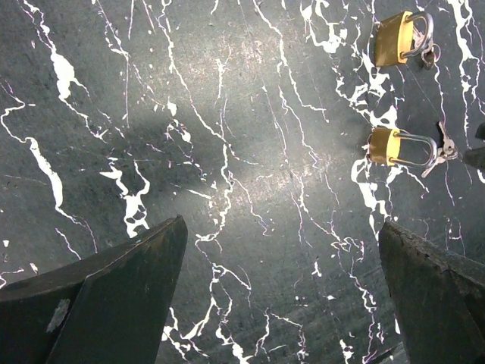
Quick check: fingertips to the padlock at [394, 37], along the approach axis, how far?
16.2 centimeters.
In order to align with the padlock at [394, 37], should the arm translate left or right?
Right.
